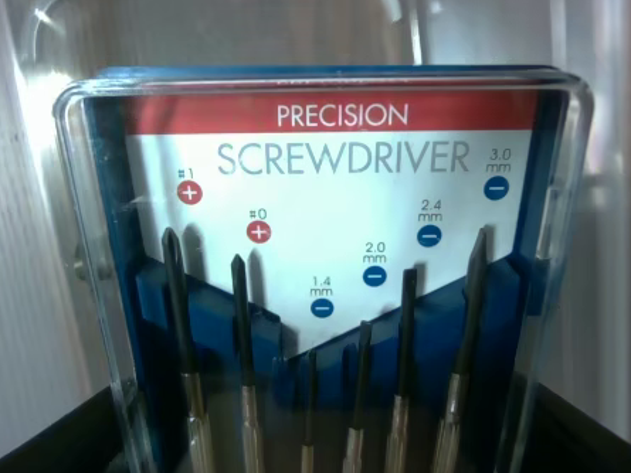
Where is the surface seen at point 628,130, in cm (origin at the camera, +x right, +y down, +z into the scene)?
(14.6, -4.9, 21.1)

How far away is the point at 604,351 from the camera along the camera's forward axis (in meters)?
0.229

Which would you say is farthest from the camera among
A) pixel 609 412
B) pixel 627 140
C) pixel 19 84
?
pixel 609 412

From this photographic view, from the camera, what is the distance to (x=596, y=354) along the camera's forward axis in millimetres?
229

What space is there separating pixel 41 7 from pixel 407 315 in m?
0.190

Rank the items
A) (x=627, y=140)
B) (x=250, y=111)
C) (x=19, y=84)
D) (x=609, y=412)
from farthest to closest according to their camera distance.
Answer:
(x=609, y=412) → (x=627, y=140) → (x=19, y=84) → (x=250, y=111)

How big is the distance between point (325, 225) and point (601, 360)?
0.732 feet

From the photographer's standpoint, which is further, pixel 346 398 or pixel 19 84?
pixel 19 84

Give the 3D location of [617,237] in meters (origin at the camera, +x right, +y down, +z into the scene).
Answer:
(0.146, 0.000, 0.220)

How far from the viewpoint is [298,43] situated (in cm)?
19.0

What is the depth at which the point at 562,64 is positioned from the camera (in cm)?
20.3

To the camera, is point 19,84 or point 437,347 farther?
point 19,84

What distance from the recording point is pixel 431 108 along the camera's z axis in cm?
6.8

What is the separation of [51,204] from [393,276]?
0.169m

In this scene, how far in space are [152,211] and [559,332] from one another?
8.57 inches

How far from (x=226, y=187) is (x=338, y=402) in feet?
0.134

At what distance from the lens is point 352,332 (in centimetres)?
7.7

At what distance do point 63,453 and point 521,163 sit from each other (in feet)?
0.258

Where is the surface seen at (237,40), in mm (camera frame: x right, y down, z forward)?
(-32, -80, 187)

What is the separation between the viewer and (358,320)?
0.252ft

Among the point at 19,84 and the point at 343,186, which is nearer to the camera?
the point at 343,186

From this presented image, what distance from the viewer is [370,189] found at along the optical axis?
0.071 meters

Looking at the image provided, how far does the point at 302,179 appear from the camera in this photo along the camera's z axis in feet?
0.229
